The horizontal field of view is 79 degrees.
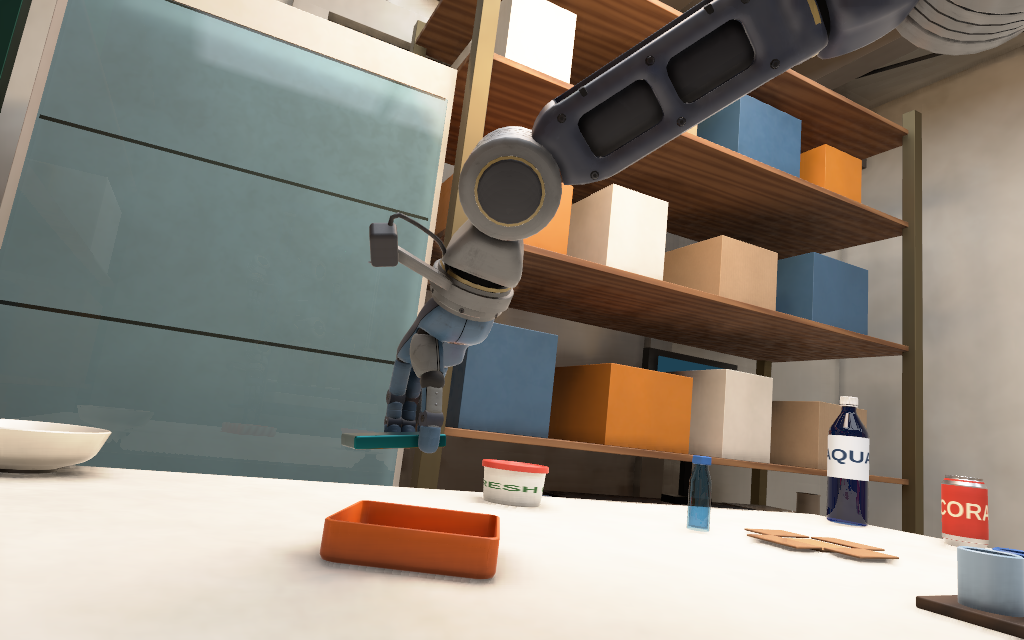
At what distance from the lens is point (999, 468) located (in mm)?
2808

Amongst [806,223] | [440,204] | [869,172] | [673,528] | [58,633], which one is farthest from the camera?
[869,172]

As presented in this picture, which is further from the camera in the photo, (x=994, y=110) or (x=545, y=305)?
(x=994, y=110)

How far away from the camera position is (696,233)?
2799 millimetres

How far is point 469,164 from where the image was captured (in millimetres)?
409

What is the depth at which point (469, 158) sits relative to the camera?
410 mm

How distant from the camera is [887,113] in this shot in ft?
11.883

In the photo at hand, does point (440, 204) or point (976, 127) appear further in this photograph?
point (976, 127)

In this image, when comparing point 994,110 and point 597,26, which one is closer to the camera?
point 597,26

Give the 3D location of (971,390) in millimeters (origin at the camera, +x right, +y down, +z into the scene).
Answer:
(2206, 338, 2967)

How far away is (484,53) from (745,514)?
1.271 metres

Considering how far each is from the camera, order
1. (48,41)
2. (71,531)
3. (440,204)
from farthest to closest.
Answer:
(440,204), (48,41), (71,531)

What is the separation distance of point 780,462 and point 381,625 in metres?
2.301

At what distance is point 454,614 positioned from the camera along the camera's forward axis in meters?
0.359

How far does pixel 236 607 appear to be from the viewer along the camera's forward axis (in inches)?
12.88

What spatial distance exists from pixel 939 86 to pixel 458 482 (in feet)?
10.893

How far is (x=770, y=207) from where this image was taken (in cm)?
241.9

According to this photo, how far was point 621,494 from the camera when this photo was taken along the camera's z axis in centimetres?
281.2

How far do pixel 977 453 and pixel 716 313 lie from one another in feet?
5.916

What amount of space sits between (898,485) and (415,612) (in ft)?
11.687

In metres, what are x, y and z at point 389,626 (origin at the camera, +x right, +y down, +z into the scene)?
(-0.064, 0.161, 0.325)

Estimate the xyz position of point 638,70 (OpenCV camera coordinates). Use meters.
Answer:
(0.079, -0.156, 0.386)

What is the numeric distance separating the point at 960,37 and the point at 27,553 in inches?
25.95
